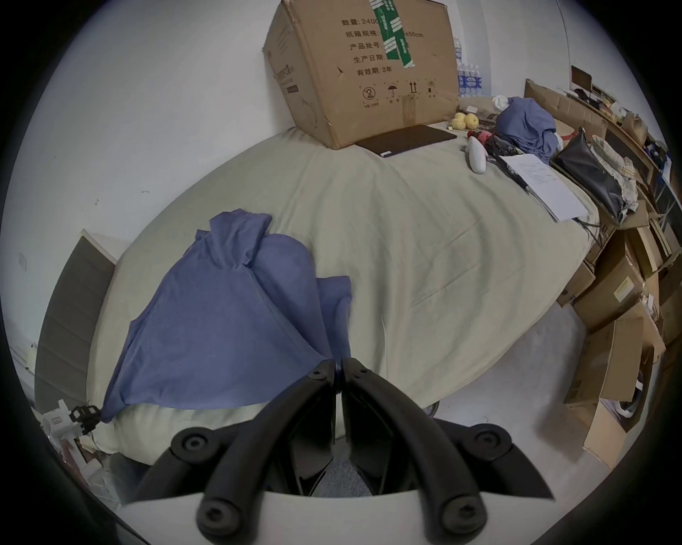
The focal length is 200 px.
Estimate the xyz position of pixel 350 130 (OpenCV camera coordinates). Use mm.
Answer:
(29, -424, 504)

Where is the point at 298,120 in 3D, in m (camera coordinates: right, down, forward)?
(-0.197, -0.698, 0.743)

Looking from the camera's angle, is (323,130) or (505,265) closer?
(505,265)

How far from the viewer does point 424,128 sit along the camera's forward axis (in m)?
0.520

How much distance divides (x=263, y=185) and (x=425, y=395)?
589 mm

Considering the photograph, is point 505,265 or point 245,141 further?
point 245,141

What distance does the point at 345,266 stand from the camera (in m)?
0.289

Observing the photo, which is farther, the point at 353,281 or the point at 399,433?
the point at 353,281

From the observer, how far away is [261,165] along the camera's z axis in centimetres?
61.3

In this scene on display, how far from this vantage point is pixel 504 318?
0.190 meters

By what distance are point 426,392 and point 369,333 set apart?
0.095 metres

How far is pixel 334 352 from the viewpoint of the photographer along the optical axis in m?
0.219

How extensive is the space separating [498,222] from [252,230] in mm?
441

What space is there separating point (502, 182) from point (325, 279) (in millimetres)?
419

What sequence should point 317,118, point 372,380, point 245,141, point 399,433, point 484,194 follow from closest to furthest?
point 399,433 < point 372,380 < point 484,194 < point 317,118 < point 245,141

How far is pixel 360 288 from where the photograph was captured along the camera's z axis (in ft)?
0.868

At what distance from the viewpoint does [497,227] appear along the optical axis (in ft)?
0.854

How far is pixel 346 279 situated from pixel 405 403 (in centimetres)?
21.2

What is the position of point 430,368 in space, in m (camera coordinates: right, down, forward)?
(0.097, 0.103, 0.190)

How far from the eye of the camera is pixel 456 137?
451 mm

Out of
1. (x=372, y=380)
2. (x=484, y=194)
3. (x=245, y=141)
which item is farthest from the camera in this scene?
(x=245, y=141)

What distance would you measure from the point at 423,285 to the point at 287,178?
43.8 centimetres

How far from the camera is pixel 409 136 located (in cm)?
49.7
